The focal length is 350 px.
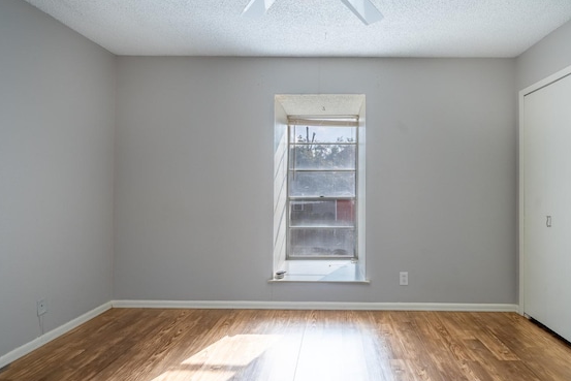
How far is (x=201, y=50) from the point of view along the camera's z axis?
3.36 meters

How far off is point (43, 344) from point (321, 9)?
3.18 metres

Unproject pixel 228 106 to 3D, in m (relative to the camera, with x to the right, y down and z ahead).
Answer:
(-0.55, -0.82, 3.49)

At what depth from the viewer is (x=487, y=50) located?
10.4 ft

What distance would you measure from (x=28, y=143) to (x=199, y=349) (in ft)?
6.20

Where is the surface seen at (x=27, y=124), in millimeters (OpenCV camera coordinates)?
(-1798, -459, 2551)

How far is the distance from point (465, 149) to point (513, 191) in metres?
0.61

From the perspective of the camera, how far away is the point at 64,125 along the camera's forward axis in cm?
290

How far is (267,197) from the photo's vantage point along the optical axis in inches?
135

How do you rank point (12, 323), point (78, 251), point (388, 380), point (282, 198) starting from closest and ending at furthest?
point (388, 380) < point (12, 323) < point (78, 251) < point (282, 198)

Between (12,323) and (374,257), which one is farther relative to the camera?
(374,257)

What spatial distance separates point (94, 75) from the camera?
3.26 meters

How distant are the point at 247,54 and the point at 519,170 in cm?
280

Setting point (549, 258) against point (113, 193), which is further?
point (113, 193)

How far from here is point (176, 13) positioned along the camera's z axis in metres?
2.71

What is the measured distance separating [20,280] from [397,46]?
349cm

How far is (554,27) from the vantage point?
272cm

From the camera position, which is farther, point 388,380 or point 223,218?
point 223,218

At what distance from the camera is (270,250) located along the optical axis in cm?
341

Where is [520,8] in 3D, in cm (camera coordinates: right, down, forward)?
(168, -129, 247)

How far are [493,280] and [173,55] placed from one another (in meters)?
3.77

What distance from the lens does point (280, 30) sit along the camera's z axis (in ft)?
9.57

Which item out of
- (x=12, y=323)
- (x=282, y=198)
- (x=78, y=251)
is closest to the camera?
(x=12, y=323)
